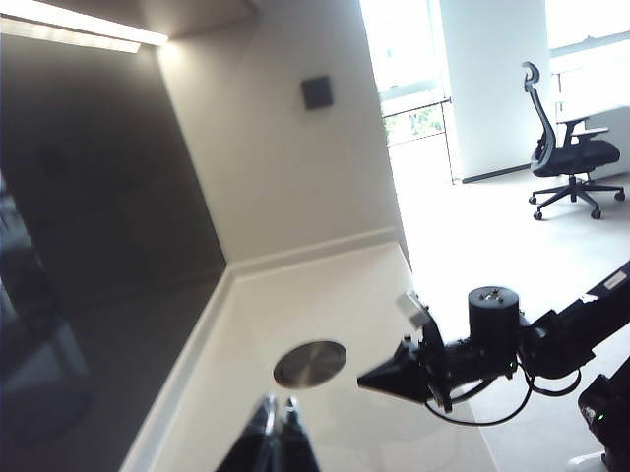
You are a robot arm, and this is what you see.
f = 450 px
The distance from the camera to pixel (335,270) is 1.4 m.
Comparing the office chair at (571,147) with the round metal disc at (309,363), the object at greater depth is the office chair.
Pixel (582,244) lies at roughly 2.6 m from the camera.
Pixel (456,292) is at a depth of 2.5 m.
The camera sees pixel (523,220) at a depth of 3.2 m.
In this image, the depth of pixel (543,58) is roughly 3.9 m.
Pixel (437,77) has a depth from the camera of 4.0 m.
In camera coordinates, pixel (108,161) has a depth of 0.9 m.
